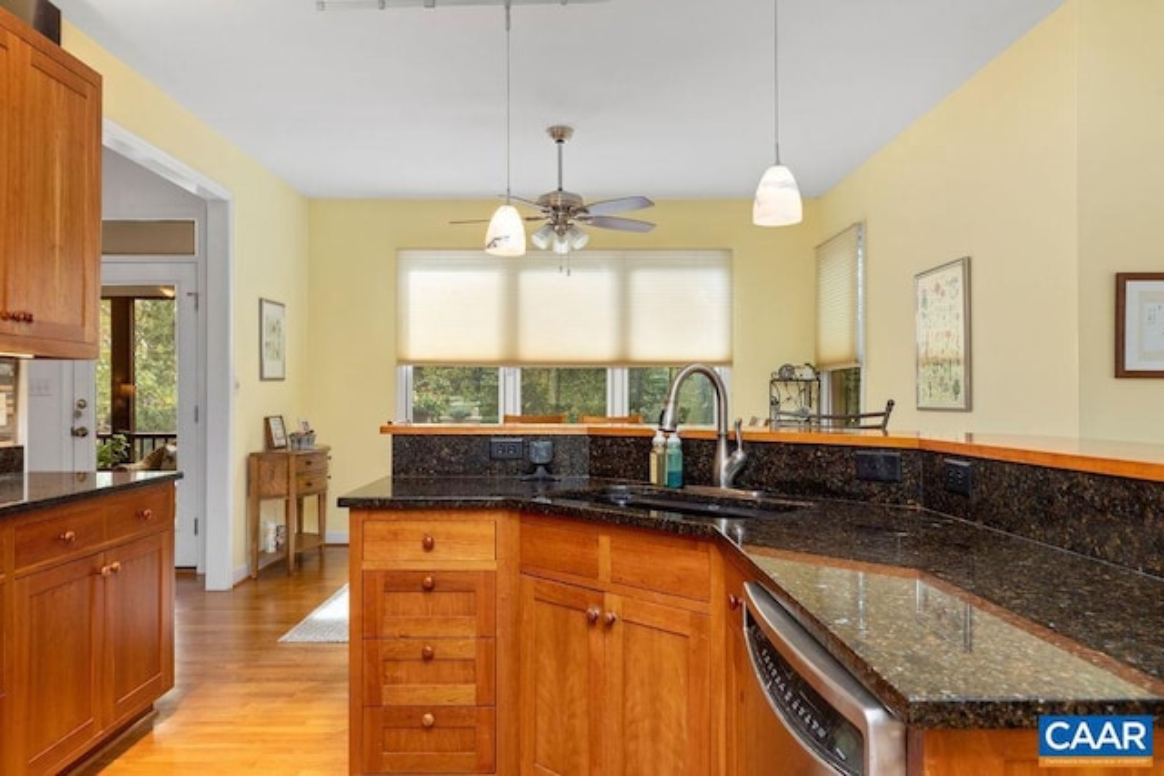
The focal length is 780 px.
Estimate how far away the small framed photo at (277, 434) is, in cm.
526.2
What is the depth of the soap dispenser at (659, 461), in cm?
240.8
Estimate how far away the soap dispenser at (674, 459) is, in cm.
237.7
